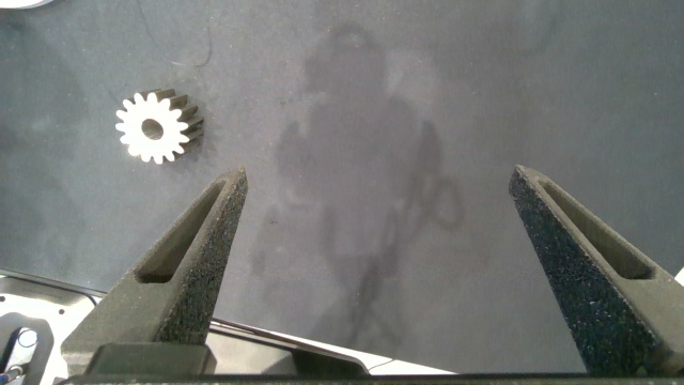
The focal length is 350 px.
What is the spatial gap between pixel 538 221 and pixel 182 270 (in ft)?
0.333

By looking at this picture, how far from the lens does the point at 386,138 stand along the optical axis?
0.907 ft

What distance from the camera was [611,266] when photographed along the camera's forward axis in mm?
85

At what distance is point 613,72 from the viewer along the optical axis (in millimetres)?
258

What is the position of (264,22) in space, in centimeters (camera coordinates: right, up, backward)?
(-5.8, 12.0, -24.5)

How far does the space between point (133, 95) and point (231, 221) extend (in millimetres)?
212

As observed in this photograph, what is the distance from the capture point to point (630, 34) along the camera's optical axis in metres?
0.249

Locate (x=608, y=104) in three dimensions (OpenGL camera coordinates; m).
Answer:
(0.203, 0.069, -0.267)

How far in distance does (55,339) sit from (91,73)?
322 mm

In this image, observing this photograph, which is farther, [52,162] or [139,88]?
[52,162]

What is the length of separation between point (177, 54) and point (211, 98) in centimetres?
3.8

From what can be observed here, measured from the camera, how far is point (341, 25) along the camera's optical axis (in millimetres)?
245

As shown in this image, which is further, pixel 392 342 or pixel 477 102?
pixel 392 342

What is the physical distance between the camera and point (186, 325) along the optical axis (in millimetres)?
78

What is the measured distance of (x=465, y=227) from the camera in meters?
0.307

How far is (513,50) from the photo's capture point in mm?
252

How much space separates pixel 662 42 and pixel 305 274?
0.334m

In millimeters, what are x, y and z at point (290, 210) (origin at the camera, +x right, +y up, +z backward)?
(-49, -15, -299)

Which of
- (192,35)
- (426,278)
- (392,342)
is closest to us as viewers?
(192,35)

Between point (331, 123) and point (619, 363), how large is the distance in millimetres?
228

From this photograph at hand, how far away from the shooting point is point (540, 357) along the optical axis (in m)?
0.366

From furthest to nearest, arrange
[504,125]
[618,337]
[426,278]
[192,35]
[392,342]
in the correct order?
[392,342] > [426,278] > [504,125] > [192,35] > [618,337]
